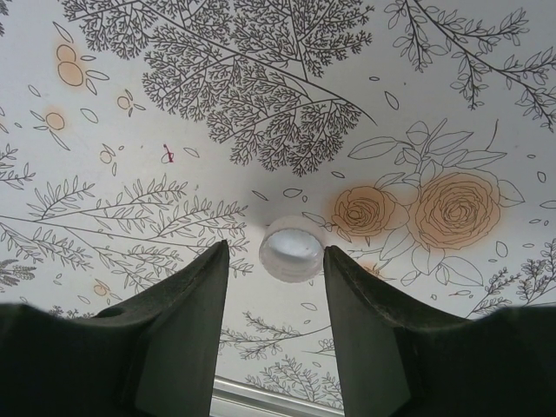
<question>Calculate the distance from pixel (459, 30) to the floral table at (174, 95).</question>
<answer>roughly 4.5in</answer>
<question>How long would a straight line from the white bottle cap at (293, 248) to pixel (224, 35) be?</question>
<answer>roughly 3.8in</answer>
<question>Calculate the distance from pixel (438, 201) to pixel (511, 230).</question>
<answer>roughly 1.5in</answer>
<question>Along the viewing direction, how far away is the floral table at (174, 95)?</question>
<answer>roughly 5.7in</answer>
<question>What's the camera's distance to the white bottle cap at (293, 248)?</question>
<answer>roughly 6.4in</answer>
